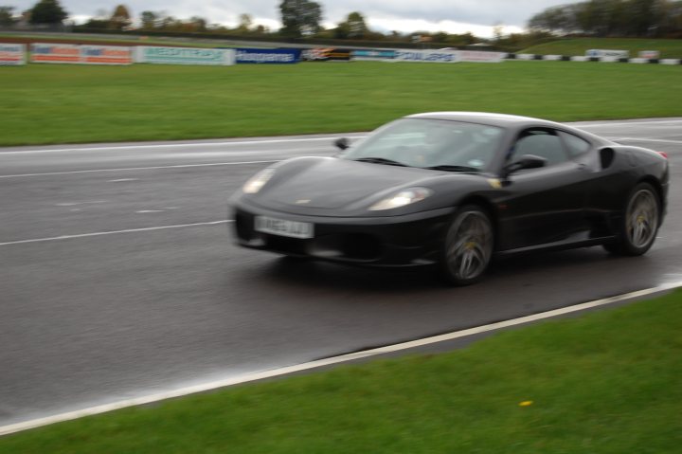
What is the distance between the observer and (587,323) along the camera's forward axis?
244 inches

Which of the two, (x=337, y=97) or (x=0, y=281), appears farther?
(x=337, y=97)

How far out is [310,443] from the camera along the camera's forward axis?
155 inches

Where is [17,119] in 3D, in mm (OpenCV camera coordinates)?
(-7716, -2553, 23828)

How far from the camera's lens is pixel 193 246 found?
9180 mm

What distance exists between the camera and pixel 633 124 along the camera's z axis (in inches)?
1099

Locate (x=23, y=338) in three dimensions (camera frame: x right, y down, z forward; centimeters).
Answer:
(-190, 67, 597)

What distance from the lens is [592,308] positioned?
725cm

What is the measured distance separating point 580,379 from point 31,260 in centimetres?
516

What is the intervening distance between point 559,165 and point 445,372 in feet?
13.7

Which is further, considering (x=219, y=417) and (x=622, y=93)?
(x=622, y=93)

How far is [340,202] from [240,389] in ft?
9.73

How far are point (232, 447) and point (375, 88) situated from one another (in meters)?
37.4

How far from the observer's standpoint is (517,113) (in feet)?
102

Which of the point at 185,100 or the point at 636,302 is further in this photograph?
the point at 185,100

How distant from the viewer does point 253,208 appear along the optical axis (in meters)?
7.86

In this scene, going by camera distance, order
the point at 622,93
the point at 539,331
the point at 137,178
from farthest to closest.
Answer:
the point at 622,93 → the point at 137,178 → the point at 539,331

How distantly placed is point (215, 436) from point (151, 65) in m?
49.1

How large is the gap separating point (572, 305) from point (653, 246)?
9.65 ft

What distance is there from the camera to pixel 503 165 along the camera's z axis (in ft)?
27.1

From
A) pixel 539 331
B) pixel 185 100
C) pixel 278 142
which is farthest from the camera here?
pixel 185 100

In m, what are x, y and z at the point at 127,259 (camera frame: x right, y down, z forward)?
(-1.82, 0.27, 8.50)

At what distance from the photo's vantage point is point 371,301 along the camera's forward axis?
7.26 m
